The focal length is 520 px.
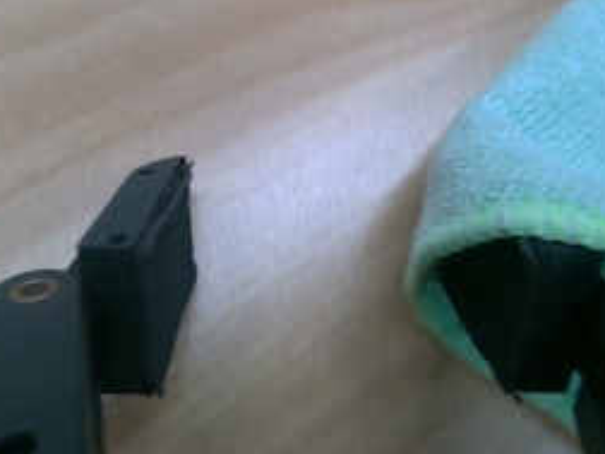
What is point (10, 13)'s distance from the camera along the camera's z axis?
11.7 cm

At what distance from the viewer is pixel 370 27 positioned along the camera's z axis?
0.440ft

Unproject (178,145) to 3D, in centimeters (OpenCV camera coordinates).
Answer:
(-2.8, -1.8, 11.5)

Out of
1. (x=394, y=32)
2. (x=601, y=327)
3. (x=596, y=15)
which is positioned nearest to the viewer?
(x=601, y=327)

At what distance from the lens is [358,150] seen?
0.123 meters

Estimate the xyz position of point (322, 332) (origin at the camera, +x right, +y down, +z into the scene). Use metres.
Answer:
(0.004, 0.022, 0.109)

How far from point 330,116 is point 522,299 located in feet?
0.218

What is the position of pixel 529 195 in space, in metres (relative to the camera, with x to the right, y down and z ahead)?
(0.033, -0.005, 0.077)

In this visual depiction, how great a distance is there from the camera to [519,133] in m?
0.098

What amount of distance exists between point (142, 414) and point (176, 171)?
0.152 ft

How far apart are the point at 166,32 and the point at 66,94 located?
0.028 meters

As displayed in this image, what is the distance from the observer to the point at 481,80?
0.136 meters

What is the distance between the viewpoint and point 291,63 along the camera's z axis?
0.127m

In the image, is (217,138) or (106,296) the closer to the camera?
(106,296)

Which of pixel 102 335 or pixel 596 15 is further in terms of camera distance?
pixel 596 15

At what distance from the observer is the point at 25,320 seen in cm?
6.5

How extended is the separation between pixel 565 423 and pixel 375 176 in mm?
65

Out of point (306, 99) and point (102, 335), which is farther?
point (306, 99)

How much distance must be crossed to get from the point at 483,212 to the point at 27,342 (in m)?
0.064

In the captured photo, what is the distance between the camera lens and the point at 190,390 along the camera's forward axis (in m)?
0.101

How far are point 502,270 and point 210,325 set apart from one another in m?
0.057

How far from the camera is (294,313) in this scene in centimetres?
10.9

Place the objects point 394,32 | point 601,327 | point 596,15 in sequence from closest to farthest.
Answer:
point 601,327, point 596,15, point 394,32
